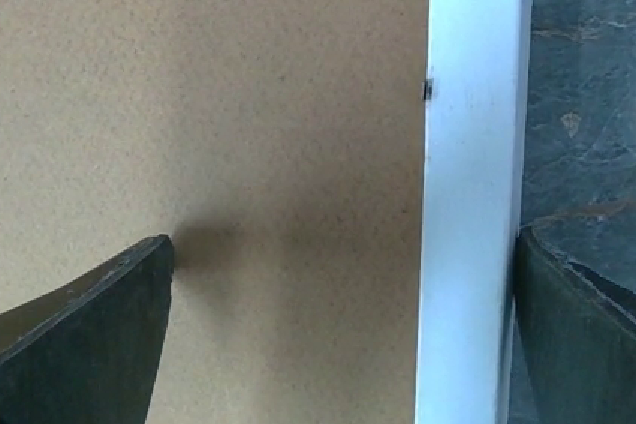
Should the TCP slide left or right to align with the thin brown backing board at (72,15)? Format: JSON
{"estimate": "left"}
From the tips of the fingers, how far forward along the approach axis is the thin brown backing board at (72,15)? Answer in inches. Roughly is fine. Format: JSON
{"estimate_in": 2}
